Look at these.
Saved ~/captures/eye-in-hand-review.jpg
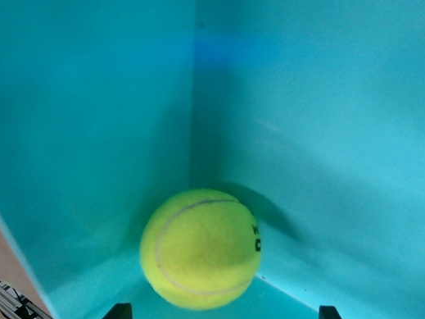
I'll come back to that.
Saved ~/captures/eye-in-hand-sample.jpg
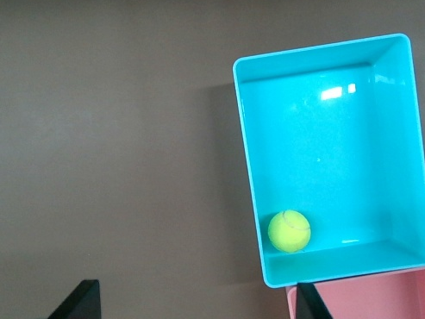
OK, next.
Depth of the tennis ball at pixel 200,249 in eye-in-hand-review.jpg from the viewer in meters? 0.154 meters
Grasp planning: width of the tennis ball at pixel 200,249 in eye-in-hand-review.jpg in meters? 0.063 meters
